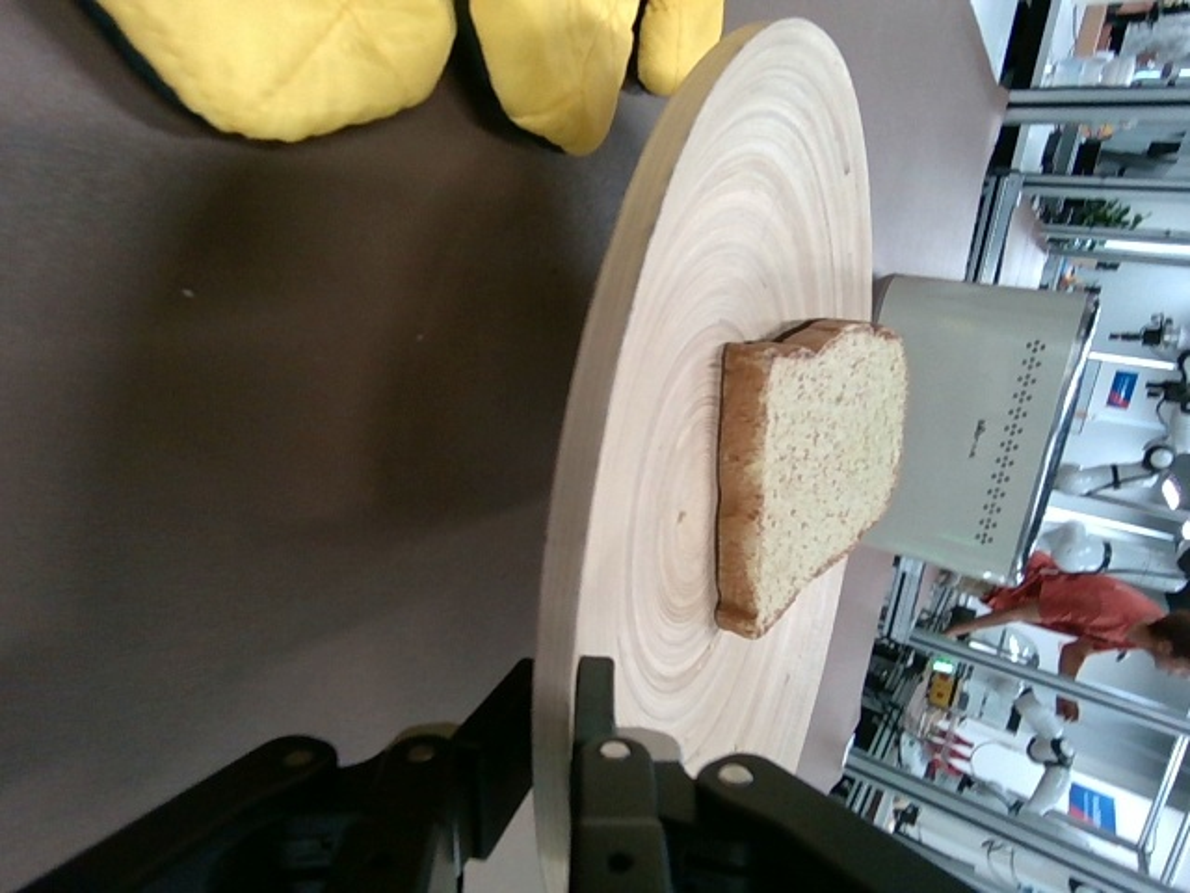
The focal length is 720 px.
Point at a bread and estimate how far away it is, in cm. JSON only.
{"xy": [811, 410], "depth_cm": 26.5}
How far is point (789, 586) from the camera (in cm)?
28.8
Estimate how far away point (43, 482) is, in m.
0.134
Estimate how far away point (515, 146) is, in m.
0.221
